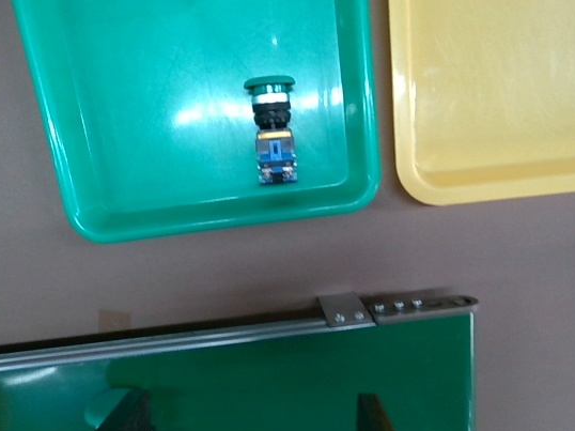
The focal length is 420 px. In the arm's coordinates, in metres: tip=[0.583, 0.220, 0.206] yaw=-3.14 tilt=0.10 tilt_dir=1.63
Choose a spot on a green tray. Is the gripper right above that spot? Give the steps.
Green tray: pixel (152, 127)
Spot straight below the gripper: (267, 275)
Gap right in the picture ~ -0.092 m
Gap up in the picture ~ 0.126 m
Picture right, in the arm's axes = (cos(yaw), sin(yaw)) = (cos(-3.14), sin(-3.14)) = (-1.000, -0.002)
Picture up, in the arm's axes = (-sin(yaw), cos(yaw)) = (0.002, -1.000)
Move = gap right * picture right + gap up * picture up = -0.092 * (-1.000, -0.002) + 0.126 * (0.002, -1.000) = (0.092, -0.126) m
Target = tip + move = (0.583, 0.220) + (0.092, -0.126) = (0.675, 0.094) m
Length of the move = sqrt(0.092**2 + (-0.126)**2) = 0.156 m
Lined up (within 0.02 m)? 0.156 >= 0.02, so no
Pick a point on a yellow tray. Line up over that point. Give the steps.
Yellow tray: pixel (506, 97)
Spot straight below the gripper: (267, 275)
Gap right in the picture ~ 0.195 m
Gap up in the picture ~ 0.148 m
Picture right, in the arm's axes = (cos(yaw), sin(yaw)) = (cos(-3.14), sin(-3.14)) = (-1.000, -0.002)
Picture up, in the arm's axes = (-sin(yaw), cos(yaw)) = (0.002, -1.000)
Move = gap right * picture right + gap up * picture up = 0.195 * (-1.000, -0.002) + 0.148 * (0.002, -1.000) = (-0.195, -0.148) m
Target = tip + move = (0.583, 0.220) + (-0.195, -0.148) = (0.388, 0.072) m
Length of the move = sqrt((-0.195)**2 + (-0.148)**2) = 0.245 m
Lined up already (within 0.02 m)? 0.245 >= 0.02, so no
